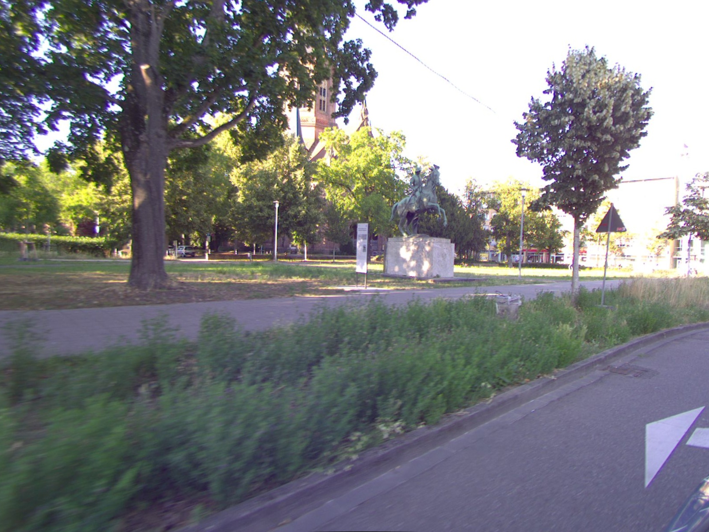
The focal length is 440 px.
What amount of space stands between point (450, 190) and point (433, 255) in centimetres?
4649

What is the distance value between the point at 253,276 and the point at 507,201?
200 ft

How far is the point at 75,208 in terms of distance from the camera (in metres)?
58.0

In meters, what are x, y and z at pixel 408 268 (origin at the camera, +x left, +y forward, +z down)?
(-2.47, 20.15, 0.12)

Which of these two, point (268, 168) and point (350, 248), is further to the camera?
point (350, 248)

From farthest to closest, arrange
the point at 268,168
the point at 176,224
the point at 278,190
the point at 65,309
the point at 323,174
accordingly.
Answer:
1. the point at 323,174
2. the point at 278,190
3. the point at 268,168
4. the point at 176,224
5. the point at 65,309

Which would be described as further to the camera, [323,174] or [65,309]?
[323,174]

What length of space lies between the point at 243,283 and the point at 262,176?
28061 mm

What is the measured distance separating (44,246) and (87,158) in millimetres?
27701

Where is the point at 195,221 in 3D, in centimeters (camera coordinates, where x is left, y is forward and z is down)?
(1280, 3579, -351)

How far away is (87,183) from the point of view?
15.8m

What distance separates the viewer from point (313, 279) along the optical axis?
52.4 feet

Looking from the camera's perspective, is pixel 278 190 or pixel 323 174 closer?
pixel 278 190

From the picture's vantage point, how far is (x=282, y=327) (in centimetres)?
658

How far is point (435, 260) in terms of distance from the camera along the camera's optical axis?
19122 mm

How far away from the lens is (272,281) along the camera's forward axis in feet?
47.9

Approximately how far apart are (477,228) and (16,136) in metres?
63.6

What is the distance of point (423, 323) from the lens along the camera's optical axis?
683cm

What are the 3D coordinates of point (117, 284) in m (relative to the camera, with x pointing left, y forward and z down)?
(6.40, 12.05, 0.47)

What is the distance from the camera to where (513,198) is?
68.9 meters

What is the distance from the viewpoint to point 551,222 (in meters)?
68.6

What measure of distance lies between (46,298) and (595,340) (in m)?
10.5

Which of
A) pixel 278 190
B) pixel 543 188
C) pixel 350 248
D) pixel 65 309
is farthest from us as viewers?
pixel 350 248
